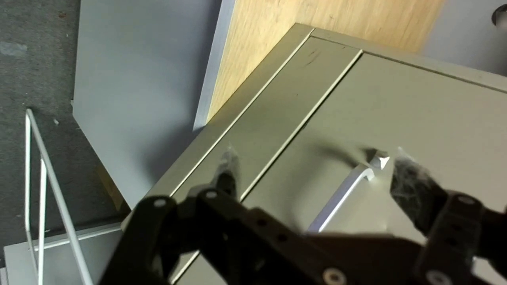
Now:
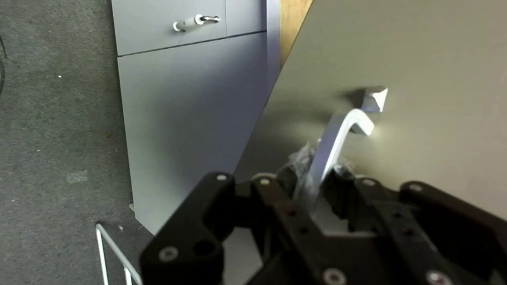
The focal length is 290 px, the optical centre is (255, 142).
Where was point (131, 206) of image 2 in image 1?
[72, 102]
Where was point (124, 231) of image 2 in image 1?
[60, 126]
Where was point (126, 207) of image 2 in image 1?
[66, 102]
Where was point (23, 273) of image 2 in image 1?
out of view
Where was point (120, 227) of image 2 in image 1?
[55, 121]
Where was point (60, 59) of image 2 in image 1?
out of view
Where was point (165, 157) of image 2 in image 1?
[111, 51]
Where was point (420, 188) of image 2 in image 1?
on the gripper
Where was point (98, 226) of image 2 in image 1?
[28, 112]
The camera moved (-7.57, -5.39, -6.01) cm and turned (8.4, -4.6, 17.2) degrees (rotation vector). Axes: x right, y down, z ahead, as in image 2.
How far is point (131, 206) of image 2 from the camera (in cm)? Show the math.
In image 1: (72, 102)
Lens distortion: small
Without the rotation = (72, 102) rotated by (-8.4, 4.6, -17.2) degrees = (105, 195)
Shift in x = 105 - 131 = -26 px
Pixels from centre = 105 - 255 = -150 px
Depth = (focal length * move right - pixels from centre * move ahead) / shift = (290 * (-7.57) - (-150) * (-6.01)) / (-26) = (-2195.3 - 901.5) / (-26) = -3096.8 / (-26) = 119.1 cm
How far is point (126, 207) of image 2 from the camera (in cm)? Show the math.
In image 1: (66, 102)
Lens distortion: small
Without the rotation = (66, 102) rotated by (-8.4, 4.6, -17.2) degrees = (100, 197)
Shift in x = 100 - 126 = -26 px
Pixels from centre = 100 - 255 = -155 px
Depth = (focal length * move right - pixels from centre * move ahead) / shift = (290 * (-7.57) - (-155) * (-6.01)) / (-26) = (-2195.3 - 931.55) / (-26) = -3126.85 / (-26) = 120.3 cm
